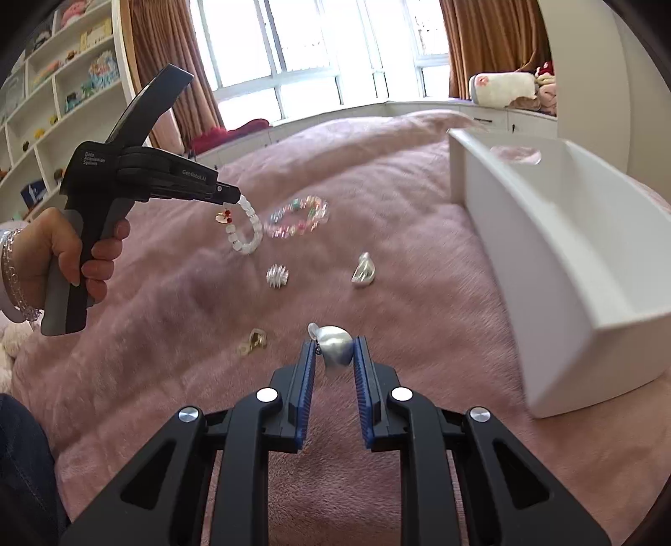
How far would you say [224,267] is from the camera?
26.6cm

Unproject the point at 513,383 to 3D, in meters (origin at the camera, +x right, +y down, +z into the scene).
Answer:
(0.113, 0.066, 0.124)

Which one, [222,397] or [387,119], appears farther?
[387,119]

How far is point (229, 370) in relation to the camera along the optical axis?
179 mm

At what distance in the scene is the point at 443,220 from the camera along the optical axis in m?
0.265

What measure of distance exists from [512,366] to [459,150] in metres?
0.238

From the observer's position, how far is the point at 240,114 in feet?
5.734

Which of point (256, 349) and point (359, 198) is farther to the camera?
point (359, 198)

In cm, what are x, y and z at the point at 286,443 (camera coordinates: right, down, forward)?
(-1.4, 4.6, 6.0)

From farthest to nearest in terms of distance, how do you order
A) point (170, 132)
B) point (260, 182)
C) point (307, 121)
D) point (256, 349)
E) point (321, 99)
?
point (321, 99), point (307, 121), point (170, 132), point (260, 182), point (256, 349)

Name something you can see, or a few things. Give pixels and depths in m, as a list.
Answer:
- silver shell pendant (335, 342): 0.111 m

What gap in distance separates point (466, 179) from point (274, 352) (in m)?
0.271

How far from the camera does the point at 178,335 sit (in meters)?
0.209

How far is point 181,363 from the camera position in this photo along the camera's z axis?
0.189m

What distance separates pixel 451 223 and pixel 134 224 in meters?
0.988

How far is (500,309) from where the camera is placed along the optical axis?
0.168 m

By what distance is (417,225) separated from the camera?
0.875ft

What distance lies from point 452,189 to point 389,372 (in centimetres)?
28.9
